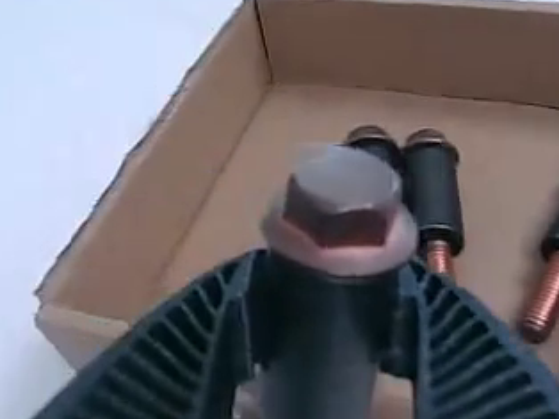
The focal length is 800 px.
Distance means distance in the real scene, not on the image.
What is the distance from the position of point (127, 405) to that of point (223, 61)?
21.5 centimetres

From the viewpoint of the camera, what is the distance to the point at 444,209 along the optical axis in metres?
0.25

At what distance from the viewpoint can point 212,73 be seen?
0.29 m

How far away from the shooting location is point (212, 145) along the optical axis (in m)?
0.29

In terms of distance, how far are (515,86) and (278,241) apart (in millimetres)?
199

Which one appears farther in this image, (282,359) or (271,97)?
(271,97)

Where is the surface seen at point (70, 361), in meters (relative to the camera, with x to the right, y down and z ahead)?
(-0.059, 0.043, 0.235)

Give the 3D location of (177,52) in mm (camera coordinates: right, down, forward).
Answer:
(-49, -75, 388)

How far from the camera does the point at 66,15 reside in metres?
0.44

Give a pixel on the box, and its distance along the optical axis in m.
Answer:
(152, 209), 0.267 m

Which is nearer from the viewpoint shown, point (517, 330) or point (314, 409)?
point (314, 409)

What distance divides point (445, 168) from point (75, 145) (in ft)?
0.55

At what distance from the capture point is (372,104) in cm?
31.5

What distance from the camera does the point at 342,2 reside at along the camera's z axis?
0.29m

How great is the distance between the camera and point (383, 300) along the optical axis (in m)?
0.11

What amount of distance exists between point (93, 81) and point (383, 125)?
0.15 m

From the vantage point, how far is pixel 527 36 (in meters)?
0.27

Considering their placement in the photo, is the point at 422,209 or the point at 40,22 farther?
the point at 40,22
